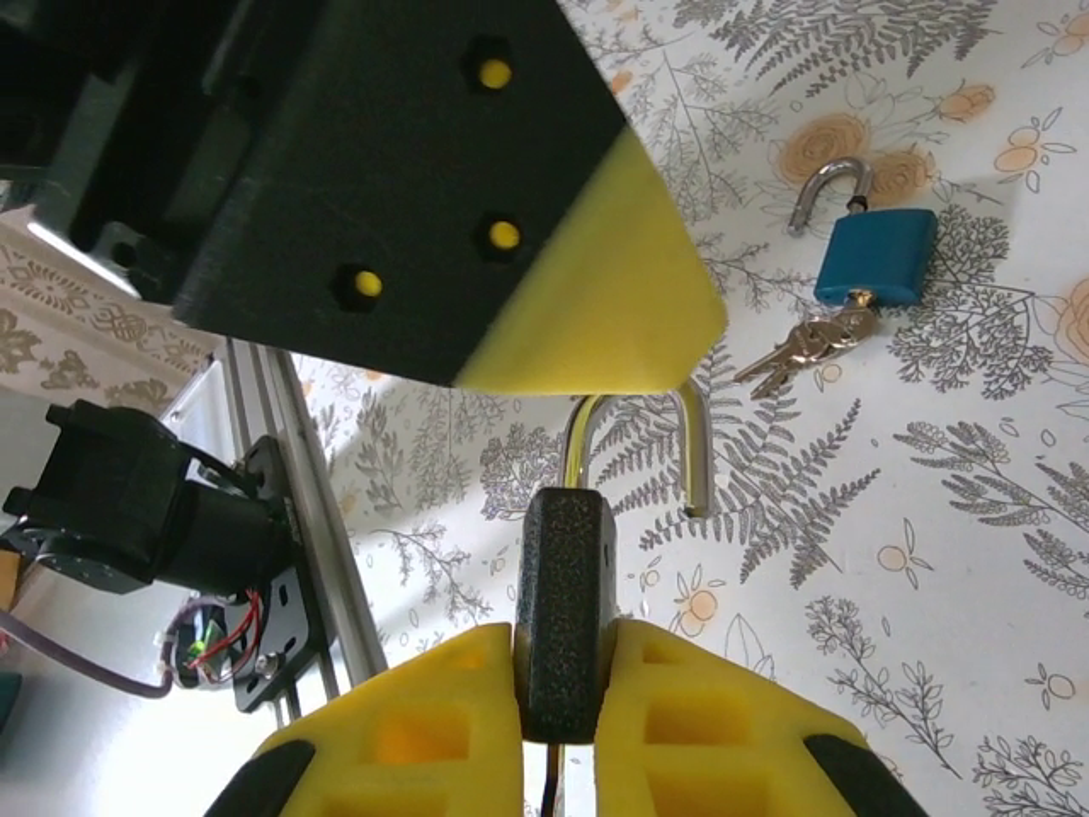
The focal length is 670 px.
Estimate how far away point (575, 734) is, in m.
0.08
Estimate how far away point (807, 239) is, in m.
0.28
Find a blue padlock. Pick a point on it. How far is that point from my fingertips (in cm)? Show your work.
Where the fingertips would meet: at (557, 661), depth ≈ 9.3 cm
Blue padlock: at (878, 254), depth ≈ 24.4 cm
Ahead = object depth − fingertip depth = 24.4 − 9.3 = 15.1 cm
Right of the fingertips ≈ 12.1 cm
Down from the fingertips ≈ -9.2 cm
Distance = √(ahead² + right² + down²) = √(15.1² + 12.1² + (-9.2)²) = 21.4 cm
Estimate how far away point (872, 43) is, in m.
0.31
